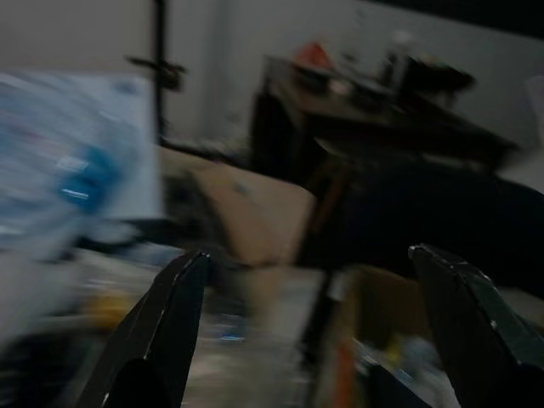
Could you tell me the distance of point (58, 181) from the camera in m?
0.254

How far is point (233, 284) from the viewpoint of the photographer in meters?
0.239

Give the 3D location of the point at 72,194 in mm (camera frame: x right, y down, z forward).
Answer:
(-151, -7, 257)

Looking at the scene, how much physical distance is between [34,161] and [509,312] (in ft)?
0.960

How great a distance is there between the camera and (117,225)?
0.909 ft

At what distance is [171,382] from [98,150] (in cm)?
26.2

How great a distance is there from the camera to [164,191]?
1.057 feet

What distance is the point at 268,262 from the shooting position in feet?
0.958

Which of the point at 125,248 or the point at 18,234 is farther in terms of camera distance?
the point at 125,248

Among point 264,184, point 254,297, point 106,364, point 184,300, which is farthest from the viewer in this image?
point 264,184

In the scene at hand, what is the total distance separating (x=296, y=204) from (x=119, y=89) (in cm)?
22.4

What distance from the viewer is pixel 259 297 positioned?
0.846 feet

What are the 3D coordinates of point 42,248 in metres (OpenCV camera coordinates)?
(-0.152, 0.030, 0.226)

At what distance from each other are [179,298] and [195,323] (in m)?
0.015

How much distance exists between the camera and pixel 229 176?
40.3 cm

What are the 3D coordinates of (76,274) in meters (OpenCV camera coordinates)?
(-0.122, 0.043, 0.211)

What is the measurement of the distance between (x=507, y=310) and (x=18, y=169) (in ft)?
0.949

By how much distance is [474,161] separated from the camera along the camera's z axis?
1049 millimetres

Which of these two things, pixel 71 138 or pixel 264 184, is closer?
pixel 71 138

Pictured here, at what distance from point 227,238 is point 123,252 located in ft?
0.264

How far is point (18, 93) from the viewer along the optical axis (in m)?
0.270

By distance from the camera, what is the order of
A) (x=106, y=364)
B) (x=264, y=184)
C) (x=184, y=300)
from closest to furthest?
(x=106, y=364), (x=184, y=300), (x=264, y=184)

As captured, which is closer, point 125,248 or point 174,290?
point 174,290
